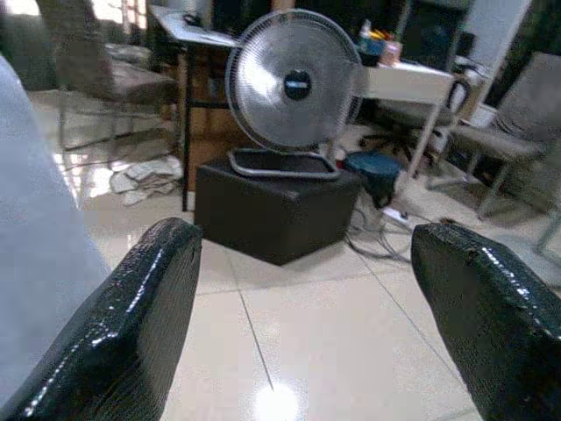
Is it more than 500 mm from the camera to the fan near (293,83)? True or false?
true
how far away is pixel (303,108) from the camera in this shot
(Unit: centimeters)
Depth: 113.8 cm.
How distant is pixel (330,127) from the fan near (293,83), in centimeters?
Straight line: 18.6 cm.
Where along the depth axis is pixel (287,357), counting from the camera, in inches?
That's 37.8 in.
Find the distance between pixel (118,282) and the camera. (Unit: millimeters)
Approximately 66 mm.
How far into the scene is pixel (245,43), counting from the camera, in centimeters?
108.3 cm, roughly.
